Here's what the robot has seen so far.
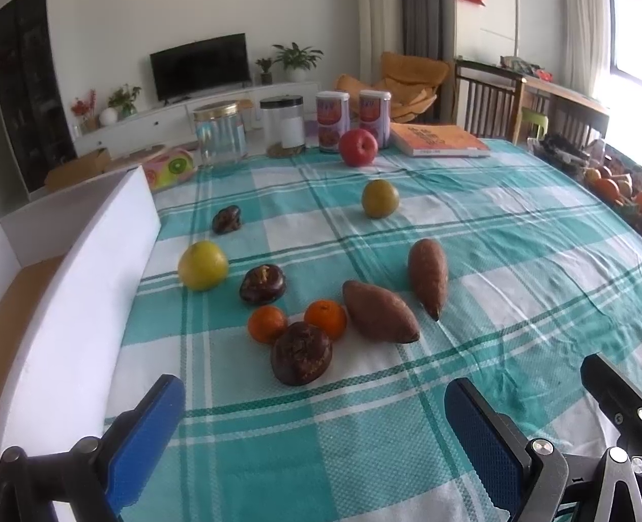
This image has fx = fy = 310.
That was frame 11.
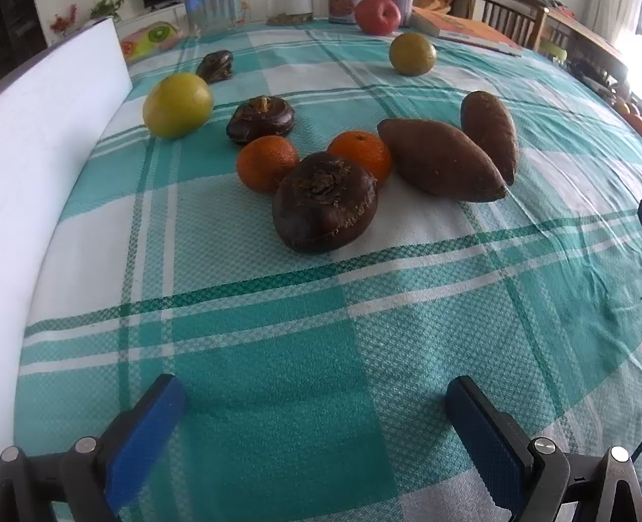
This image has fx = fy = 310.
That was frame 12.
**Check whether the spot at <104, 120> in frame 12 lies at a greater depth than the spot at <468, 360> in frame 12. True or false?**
true

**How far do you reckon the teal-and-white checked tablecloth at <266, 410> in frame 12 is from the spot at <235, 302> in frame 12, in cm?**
They're about 4.8 cm apart.

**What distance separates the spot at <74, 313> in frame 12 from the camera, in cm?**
It's about 12.2 cm away.

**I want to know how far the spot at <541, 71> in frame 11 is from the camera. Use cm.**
I'd estimate 193.8 cm.

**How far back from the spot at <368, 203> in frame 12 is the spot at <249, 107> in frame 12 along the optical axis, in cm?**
Estimated 5.1 cm.

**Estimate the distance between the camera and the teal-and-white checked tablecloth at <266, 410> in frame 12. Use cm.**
Estimated at 10.3 cm.

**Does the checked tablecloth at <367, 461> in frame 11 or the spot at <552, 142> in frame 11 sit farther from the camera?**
The spot at <552, 142> in frame 11, I'd say.

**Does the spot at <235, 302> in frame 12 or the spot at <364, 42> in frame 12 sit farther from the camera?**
The spot at <364, 42> in frame 12 is the farther one.

